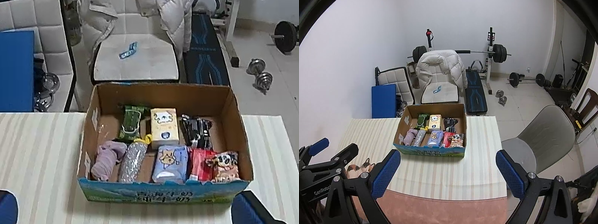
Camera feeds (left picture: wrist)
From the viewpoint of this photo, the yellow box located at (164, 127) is 56.6 centimeters away.
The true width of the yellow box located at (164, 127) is 6.2 centimeters.
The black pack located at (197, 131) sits 56.8 centimeters from the camera.
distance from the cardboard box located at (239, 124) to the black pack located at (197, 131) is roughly 10.0 centimeters
